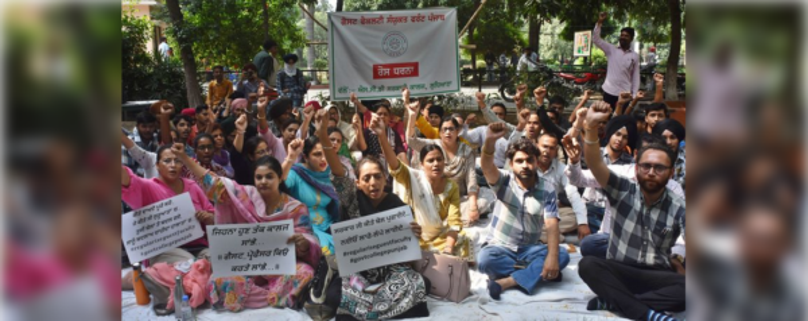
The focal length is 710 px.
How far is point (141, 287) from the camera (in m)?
3.945
